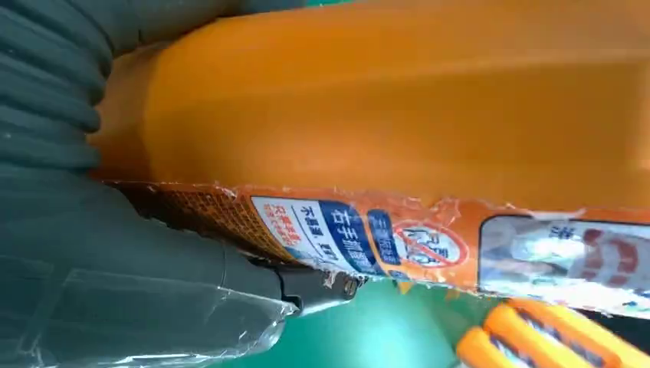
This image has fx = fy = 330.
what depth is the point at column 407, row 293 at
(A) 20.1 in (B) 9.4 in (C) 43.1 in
(A)
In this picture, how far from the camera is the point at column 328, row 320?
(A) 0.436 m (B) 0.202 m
(A)
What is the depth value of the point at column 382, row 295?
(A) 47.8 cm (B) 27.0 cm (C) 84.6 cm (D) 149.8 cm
(A)
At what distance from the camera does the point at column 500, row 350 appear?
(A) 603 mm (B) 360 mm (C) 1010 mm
(A)
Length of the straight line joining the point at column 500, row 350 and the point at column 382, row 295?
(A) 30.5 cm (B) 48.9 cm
(A)
